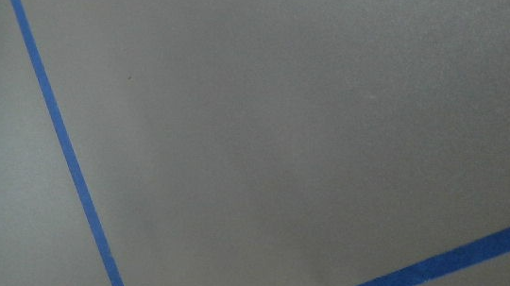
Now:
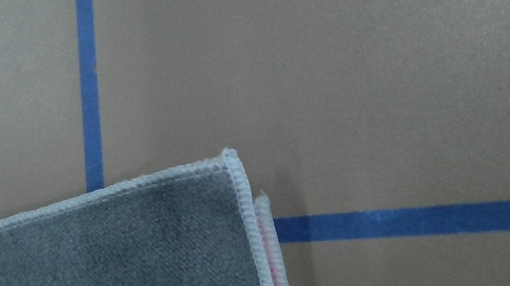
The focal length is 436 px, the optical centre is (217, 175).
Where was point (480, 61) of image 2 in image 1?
[336, 190]
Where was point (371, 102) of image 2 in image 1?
[284, 231]
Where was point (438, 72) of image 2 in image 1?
[316, 203]
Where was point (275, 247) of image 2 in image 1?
out of view
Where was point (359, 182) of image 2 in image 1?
[295, 285]
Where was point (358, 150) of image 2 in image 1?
[287, 265]
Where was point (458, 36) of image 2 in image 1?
[319, 177]
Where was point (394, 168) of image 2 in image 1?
[312, 271]
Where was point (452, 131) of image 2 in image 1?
[337, 238]
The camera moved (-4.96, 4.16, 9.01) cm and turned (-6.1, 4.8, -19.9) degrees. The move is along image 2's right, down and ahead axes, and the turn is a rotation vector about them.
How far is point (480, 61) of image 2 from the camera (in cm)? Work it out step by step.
Match in image 1: (336, 190)
Lens distortion: small
Without the rotation = (336, 190) rotated by (6.1, -4.8, 19.9) degrees = (294, 177)
Shift in x = 294 - 480 = -186 px
Pixels from centre = 294 - 217 = 77 px
Depth = (focal length * move right - pixels from centre * move ahead) / shift = (436 * (-4.96) - 77 * 9.01) / (-186) = (-2162.56 - 693.77) / (-186) = -2856.33 / (-186) = 15.4 cm
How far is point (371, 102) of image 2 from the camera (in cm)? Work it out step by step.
Match in image 1: (284, 231)
Lens distortion: small
Without the rotation = (284, 231) rotated by (6.1, -4.8, 19.9) degrees = (233, 198)
Shift in x = 233 - 371 = -138 px
Pixels from centre = 233 - 217 = 16 px
Depth = (focal length * move right - pixels from centre * move ahead) / shift = (436 * (-4.96) - 16 * 9.01) / (-138) = (-2162.56 - 144.16) / (-138) = -2306.72 / (-138) = 16.7 cm
